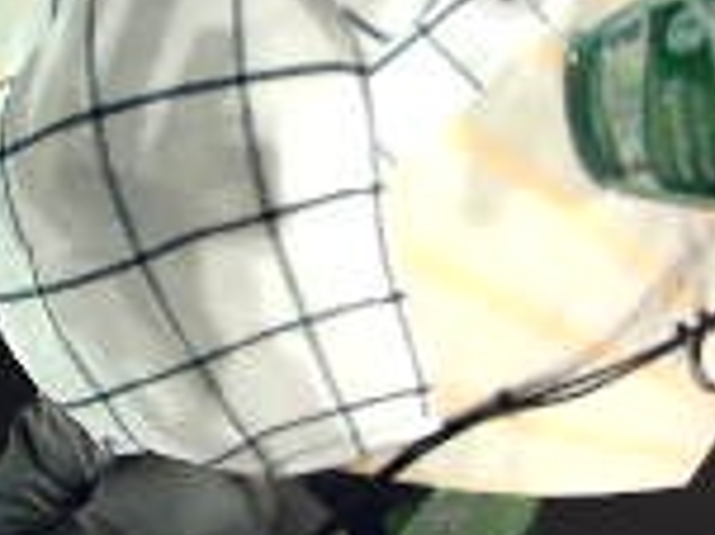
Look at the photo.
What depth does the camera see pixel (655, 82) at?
4.1 in

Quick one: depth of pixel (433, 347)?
8.1 in

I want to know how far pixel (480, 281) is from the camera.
7.7 in

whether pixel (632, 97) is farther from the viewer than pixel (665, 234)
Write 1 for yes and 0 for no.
0

